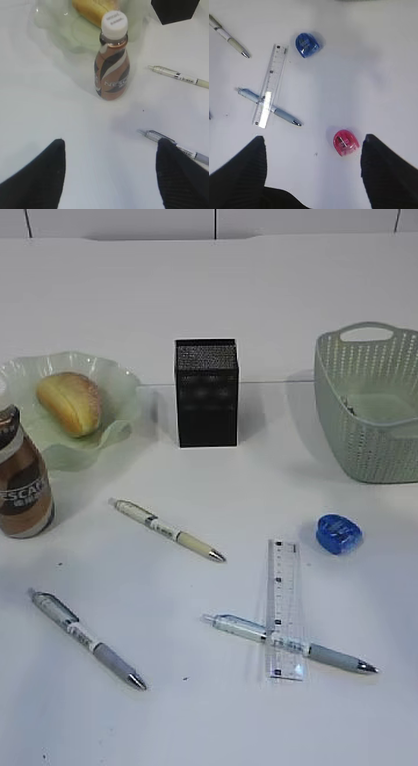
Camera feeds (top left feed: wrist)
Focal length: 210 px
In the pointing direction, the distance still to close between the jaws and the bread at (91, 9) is 35.5 centimeters.
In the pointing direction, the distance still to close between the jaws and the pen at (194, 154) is 18.8 centimeters.
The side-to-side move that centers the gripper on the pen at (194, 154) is 13.4 centimeters right.
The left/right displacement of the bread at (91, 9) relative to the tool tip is 3.5 centimeters left.
